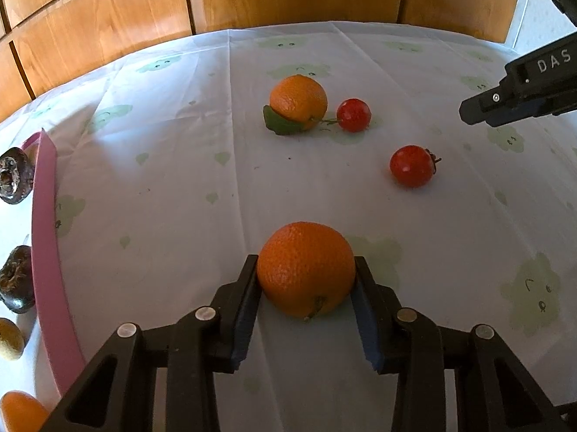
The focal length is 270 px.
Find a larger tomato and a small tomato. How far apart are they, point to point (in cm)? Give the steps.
Larger tomato: pixel (412, 165), depth ~ 15.2 cm
Small tomato: pixel (354, 114), depth ~ 18.6 cm
Gap in the image plane ~ 5.0 cm
Depth gap = 18.6 - 15.2 = 3.4 cm
Straight-line distance = sqrt(gap in the image plane**2 + depth gap**2) = sqrt(5.0**2 + 3.4**2) = 6.0 cm
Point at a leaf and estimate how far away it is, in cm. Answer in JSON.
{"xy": [281, 121], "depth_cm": 18.1}
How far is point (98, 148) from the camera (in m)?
0.180
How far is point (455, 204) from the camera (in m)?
0.156
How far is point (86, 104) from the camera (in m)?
0.232
